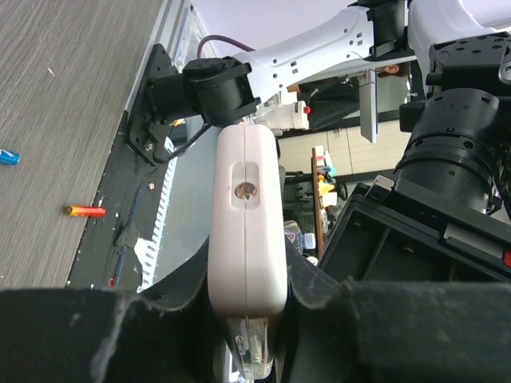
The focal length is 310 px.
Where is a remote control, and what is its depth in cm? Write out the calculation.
Location: (246, 224)
Edges: (208, 252), (285, 252)
Span in the image = 285 − 208 = 77 px
Actual span ≈ 1.7 cm
Depth = focal length × actual span ÷ span in the image = 310 × 1.7 ÷ 77 = 6.8 cm
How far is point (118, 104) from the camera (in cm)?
39.6
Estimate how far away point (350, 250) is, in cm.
17.3
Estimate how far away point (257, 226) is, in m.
0.07
